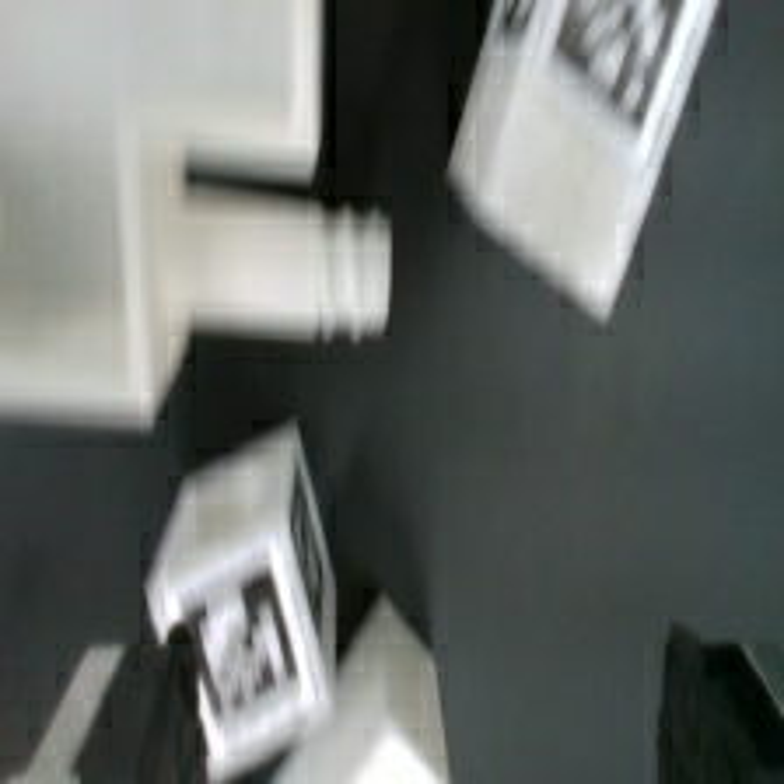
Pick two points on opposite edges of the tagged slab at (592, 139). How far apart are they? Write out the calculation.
True span ≈ 4.0 cm
Edges: (470, 98), (662, 163)
Span in the image = √((662 - 470)² + (163 - 98)²) = 203 px
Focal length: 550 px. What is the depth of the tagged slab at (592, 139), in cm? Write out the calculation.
Distance = focal length × true span / span in the image = 550 × 4.0 / 203 = 10.8 cm
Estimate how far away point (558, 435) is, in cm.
14.9
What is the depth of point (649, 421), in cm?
15.1
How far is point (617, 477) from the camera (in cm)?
15.4
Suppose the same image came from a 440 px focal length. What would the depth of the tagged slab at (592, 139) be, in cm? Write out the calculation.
Distance = focal length × true span / span in the image = 440 × 4.0 / 203 = 8.7 cm
